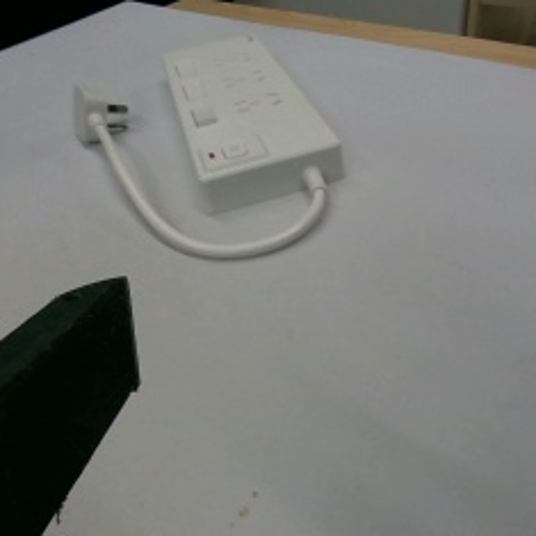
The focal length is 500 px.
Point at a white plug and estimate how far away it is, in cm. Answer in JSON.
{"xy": [90, 99], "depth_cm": 35.1}
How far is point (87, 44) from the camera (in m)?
0.546
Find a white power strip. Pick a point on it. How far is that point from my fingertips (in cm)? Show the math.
Where the fingertips would meet: pixel (355, 290), depth ≈ 11.2 cm
White power strip: pixel (261, 135), depth ≈ 30.5 cm
Forward = object depth - fingertip depth = 30.5 - 11.2 = 19.3 cm
Right of the fingertips ≈ -4.3 cm
Down from the fingertips ≈ -8.4 cm
Straight-line distance = sqrt(forward^2 + right^2 + down^2) = sqrt(19.3^2 + (-4.3)^2 + (-8.4)^2) = 21.5 cm
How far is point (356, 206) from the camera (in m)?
0.285
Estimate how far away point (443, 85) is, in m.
0.385
